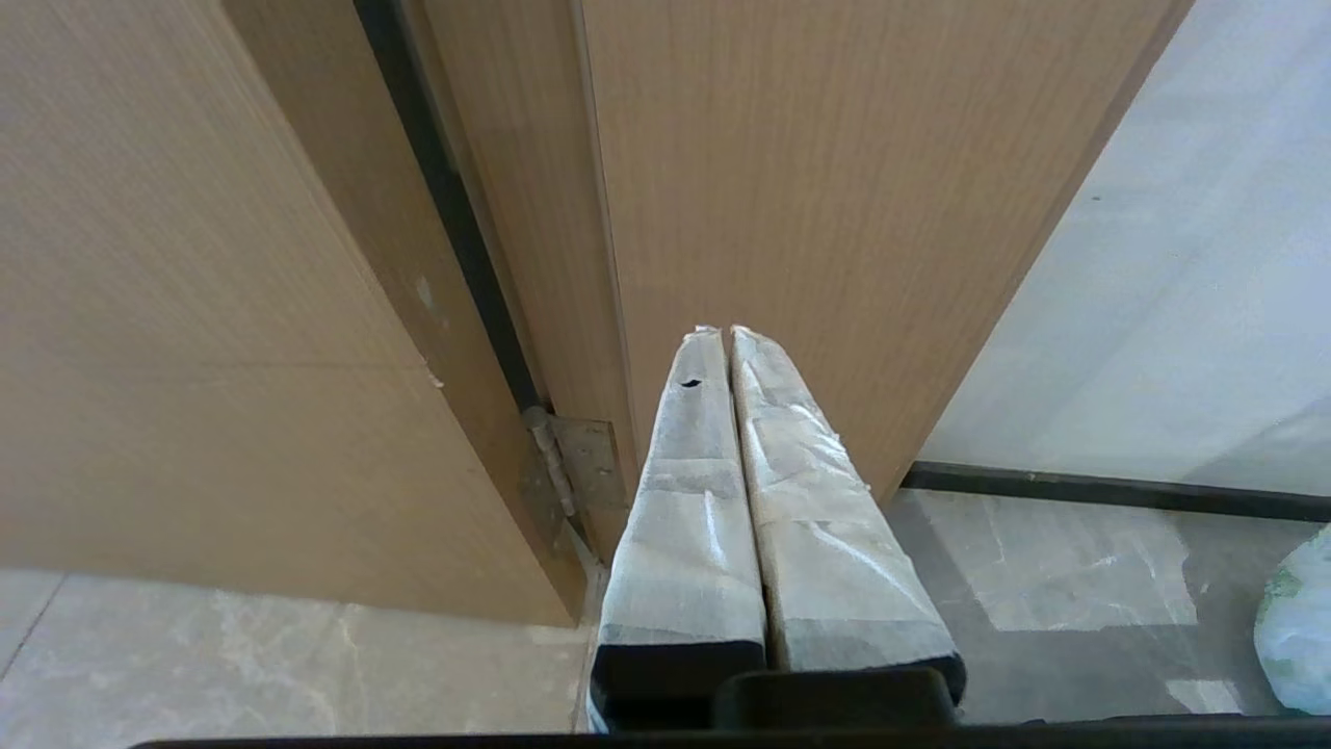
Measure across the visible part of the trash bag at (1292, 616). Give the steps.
Physical size ≈ 15.6 cm
Edge pixels: (1292, 552), (1292, 707)
Size in the image = 707 - 552 = 155 px
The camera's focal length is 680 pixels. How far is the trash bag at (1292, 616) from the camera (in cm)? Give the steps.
Depth = focal length * physical size / size in the image = 680 * 15.6 / 155 = 68.4 cm
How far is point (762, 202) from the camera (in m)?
0.27
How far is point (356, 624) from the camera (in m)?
0.71
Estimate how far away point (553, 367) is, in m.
0.42
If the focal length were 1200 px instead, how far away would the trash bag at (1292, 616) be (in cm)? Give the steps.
Depth = focal length * physical size / size in the image = 1200 * 15.6 / 155 = 120.8 cm
